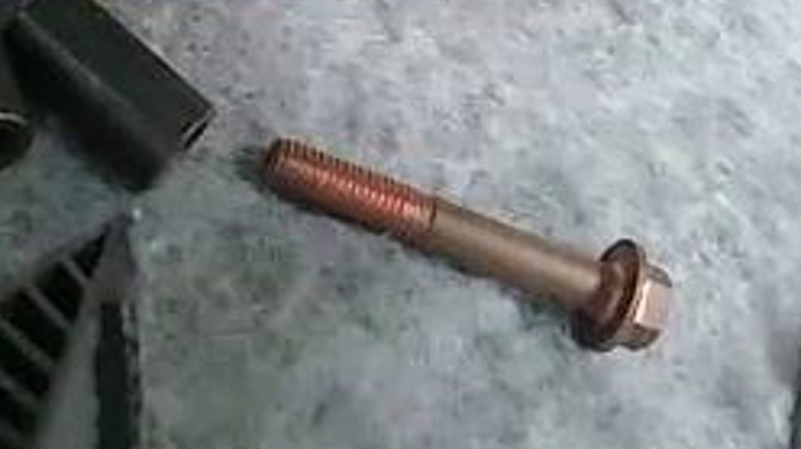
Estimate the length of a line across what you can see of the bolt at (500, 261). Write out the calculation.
True span ≈ 7.1 cm
Edges: (274, 193), (667, 312)
Span in the image = √((667 - 274)² + (312 - 193)²) = 411 px
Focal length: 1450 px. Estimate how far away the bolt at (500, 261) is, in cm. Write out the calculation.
Distance from the camera = focal length · true span / span in the image = 1450 · 7.1 / 411 = 25.0 cm
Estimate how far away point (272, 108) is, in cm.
26.4
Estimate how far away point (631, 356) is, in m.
0.26
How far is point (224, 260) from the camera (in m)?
0.24
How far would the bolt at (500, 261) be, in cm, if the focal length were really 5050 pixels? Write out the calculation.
Distance from the camera = focal length · true span / span in the image = 5050 · 7.1 / 411 = 87.2 cm
